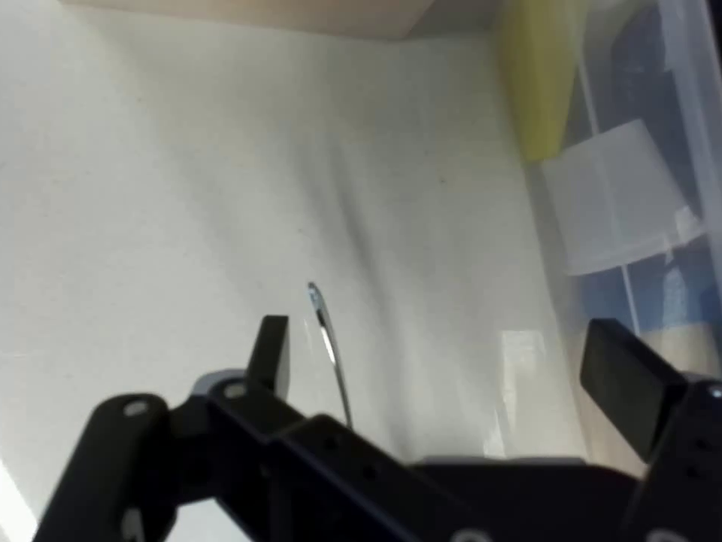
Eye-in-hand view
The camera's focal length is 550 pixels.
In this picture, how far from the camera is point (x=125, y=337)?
0.206m.
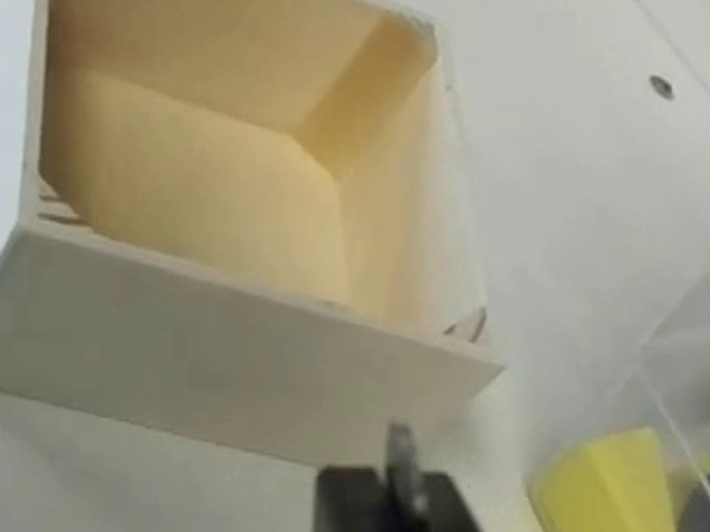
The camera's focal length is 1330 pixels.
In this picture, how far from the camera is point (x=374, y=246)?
0.412m.
